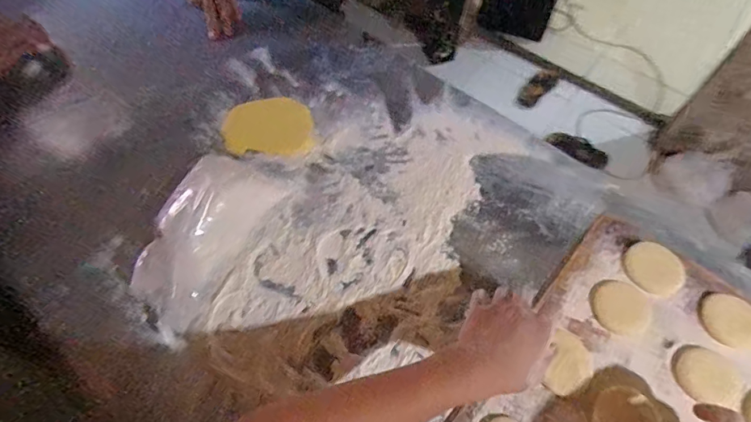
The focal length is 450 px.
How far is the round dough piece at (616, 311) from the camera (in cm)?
52.7
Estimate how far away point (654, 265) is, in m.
0.55
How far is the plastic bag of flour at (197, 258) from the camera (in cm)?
54.2
